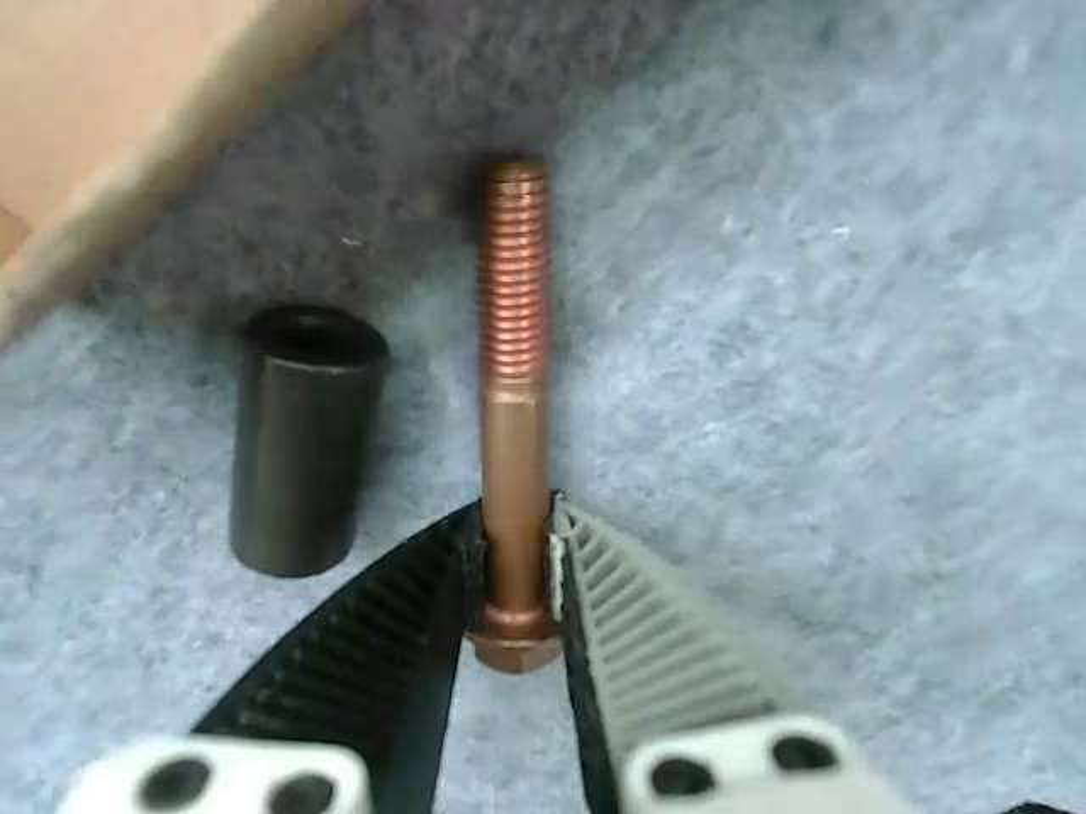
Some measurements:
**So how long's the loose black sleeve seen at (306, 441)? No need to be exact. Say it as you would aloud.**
Four centimetres.

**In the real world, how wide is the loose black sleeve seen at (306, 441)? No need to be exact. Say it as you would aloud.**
Two centimetres.

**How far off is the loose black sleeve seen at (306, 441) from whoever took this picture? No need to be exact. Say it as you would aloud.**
Ten centimetres.

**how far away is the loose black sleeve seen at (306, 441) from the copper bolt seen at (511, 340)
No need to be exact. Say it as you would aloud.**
Three centimetres.

